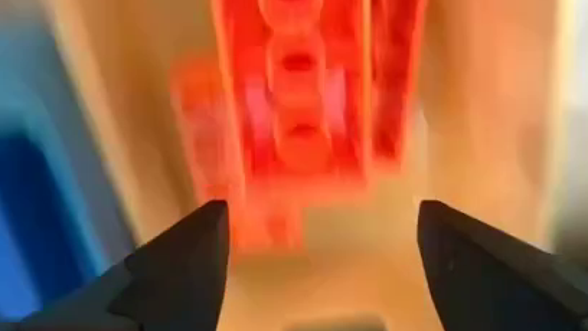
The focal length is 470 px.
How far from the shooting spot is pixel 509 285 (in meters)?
0.073

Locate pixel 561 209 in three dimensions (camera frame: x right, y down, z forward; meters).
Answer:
(0.096, 0.016, 0.170)

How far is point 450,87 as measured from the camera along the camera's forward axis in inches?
5.70

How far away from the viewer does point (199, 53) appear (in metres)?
0.142

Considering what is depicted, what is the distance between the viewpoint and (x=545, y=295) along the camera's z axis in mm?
65

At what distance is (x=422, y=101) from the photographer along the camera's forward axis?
0.490ft

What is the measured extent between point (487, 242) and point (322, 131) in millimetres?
38

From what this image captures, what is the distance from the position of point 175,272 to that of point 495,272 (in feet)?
0.164

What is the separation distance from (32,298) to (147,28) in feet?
0.294

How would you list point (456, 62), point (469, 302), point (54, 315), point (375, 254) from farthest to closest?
point (375, 254) > point (456, 62) > point (469, 302) > point (54, 315)

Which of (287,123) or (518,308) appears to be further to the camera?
(287,123)

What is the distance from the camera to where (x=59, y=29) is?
0.112 m

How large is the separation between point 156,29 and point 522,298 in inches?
4.70

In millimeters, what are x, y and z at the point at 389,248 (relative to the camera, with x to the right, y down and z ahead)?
(35, 30, 173)

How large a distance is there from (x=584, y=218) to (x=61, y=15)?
0.182m

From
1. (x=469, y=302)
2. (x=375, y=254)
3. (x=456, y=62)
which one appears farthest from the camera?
(x=375, y=254)

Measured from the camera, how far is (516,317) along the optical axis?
7.1 cm

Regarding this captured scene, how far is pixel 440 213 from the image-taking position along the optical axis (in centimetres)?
9.7

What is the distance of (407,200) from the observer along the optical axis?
16.5 cm

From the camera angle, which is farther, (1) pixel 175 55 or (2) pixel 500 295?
(1) pixel 175 55

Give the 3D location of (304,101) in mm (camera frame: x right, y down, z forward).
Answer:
(2, -13, 95)
